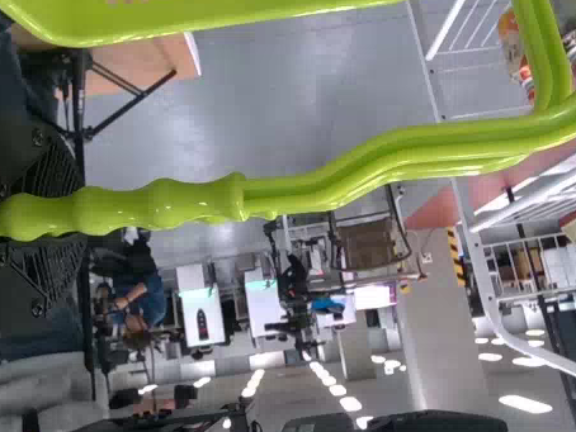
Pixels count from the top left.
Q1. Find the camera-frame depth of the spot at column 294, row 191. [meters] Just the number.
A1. 0.151

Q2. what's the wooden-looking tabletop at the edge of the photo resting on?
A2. dark metal legs

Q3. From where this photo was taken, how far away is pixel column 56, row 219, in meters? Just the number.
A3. 0.146

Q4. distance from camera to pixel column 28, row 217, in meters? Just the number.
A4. 0.146

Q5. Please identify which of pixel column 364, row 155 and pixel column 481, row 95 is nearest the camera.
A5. pixel column 364, row 155

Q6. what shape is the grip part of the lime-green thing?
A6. it's a long rounded rod with wavy bumps along it.

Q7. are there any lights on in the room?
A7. yes, several are lit

